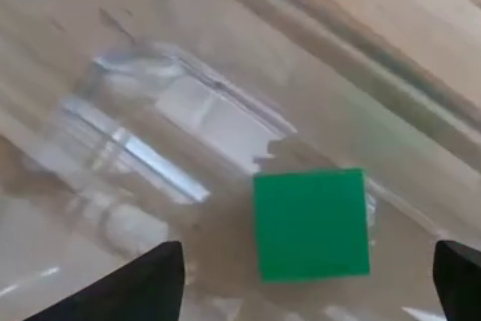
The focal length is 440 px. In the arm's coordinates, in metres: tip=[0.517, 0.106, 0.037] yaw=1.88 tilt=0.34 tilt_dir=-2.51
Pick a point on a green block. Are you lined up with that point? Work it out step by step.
Green block: at (310, 203)
Where the gripper would land: (316, 244)
Offset right in the picture ≈ -0.001 m
Offset up in the picture ≈ 0.012 m
Picture right, in the arm's axes = (cos(yaw), sin(yaw)) = (cos(1.88), sin(1.88)) = (-0.304, 0.953)
Picture up, in the arm's axes = (-sin(yaw), cos(yaw)) = (-0.953, -0.304)
Move = offset right × picture right + offset up × picture up = -0.001 × (-0.304, 0.953) + 0.012 × (-0.953, -0.304) = (-0.011, -0.005) m
New position = tip + move = (0.517, 0.106) + (-0.011, -0.005) = (0.506, 0.101) m
Distance to move = √((-0.011)² + (-0.005)²) = 0.012 m
Lined up (within 0.02 m)? 0.012 < 0.02, so yes
